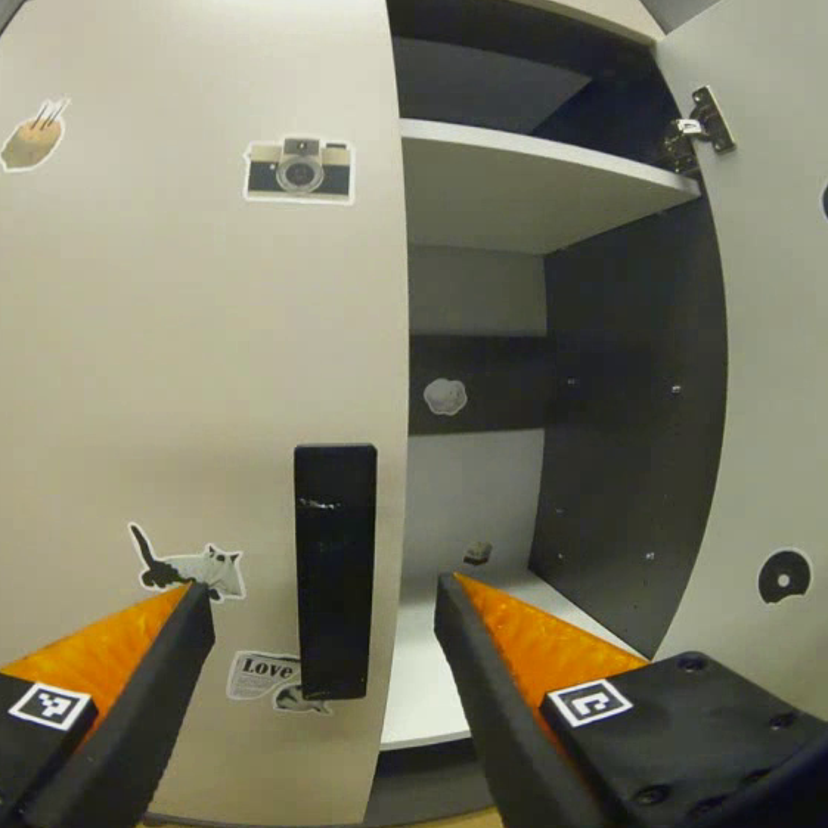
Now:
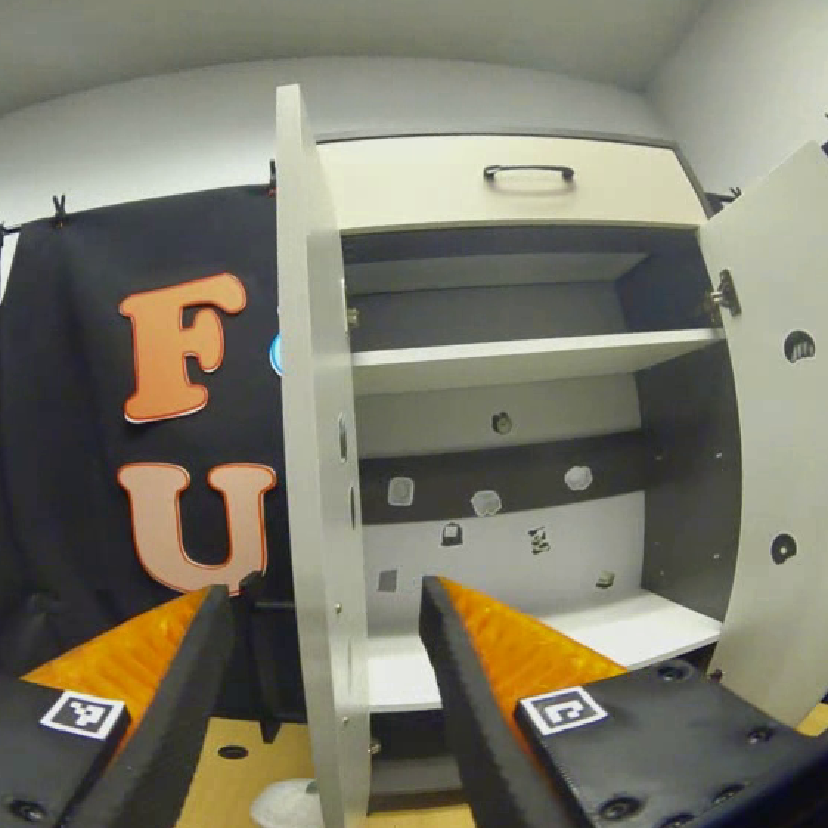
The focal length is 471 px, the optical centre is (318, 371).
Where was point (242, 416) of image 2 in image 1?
hidden
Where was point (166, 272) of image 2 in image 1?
out of view
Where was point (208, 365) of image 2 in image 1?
out of view
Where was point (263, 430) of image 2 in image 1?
hidden
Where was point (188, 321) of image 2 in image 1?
out of view
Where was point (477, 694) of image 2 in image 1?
on the gripper
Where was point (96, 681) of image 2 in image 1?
on the gripper
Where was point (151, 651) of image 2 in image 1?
on the gripper
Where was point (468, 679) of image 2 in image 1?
on the gripper
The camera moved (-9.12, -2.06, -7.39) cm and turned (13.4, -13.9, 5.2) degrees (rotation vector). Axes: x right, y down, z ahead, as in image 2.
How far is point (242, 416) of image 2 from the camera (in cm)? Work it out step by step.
In image 1: hidden, so can't triangulate
Depth by eye ≈ 42.6 cm
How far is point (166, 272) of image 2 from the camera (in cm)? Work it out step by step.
In image 1: out of view, so can't triangulate
Depth by eye ≈ 45.2 cm
